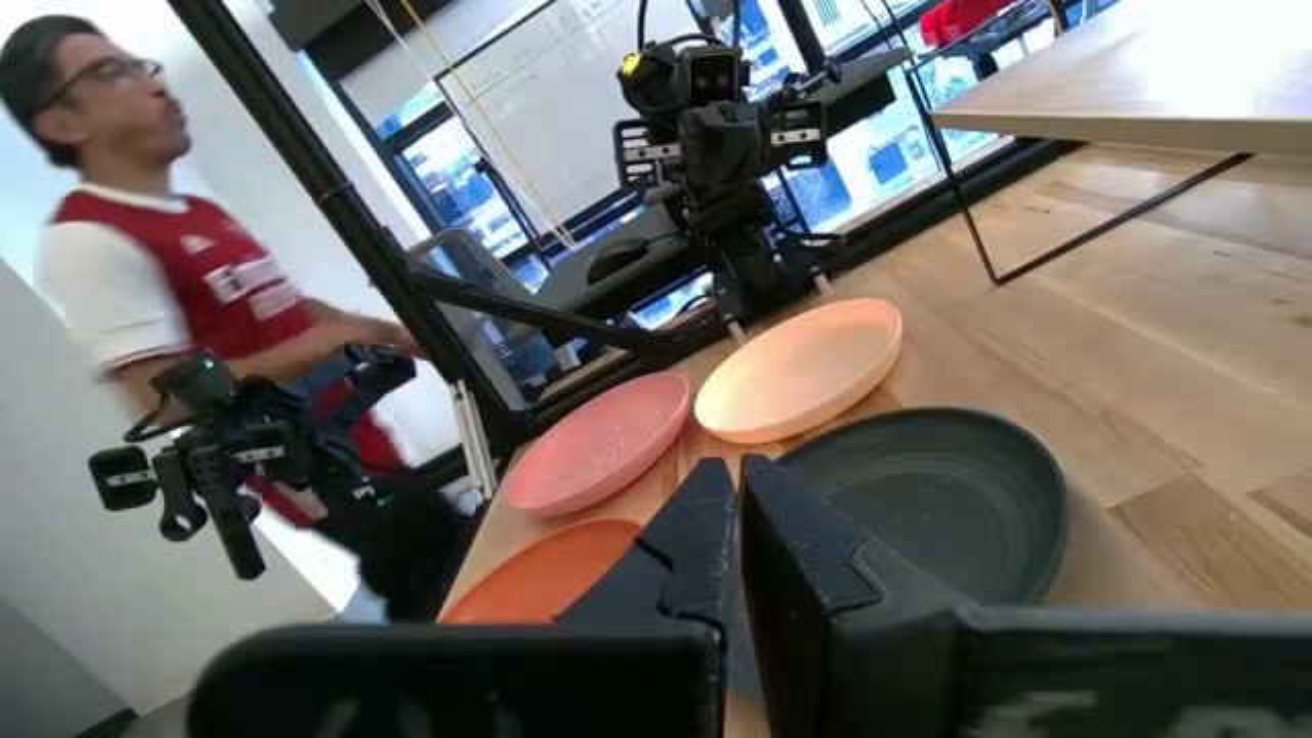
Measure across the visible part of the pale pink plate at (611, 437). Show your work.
Physical size ≈ 20.1 cm
Opposite edges: (512, 507), (688, 390)
Apparent size = √((688 - 512)² + (507 - 390)²) = 211 px
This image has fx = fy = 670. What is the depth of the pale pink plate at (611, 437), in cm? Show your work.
Distance from the camera = focal length × physical size / apparent size = 670 × 20.1 / 211 = 63.8 cm
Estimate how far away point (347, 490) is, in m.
0.867
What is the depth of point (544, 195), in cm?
332.3
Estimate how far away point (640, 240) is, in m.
1.115
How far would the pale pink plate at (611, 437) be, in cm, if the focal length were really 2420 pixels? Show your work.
Distance from the camera = focal length × physical size / apparent size = 2420 × 20.1 / 211 = 230.5 cm
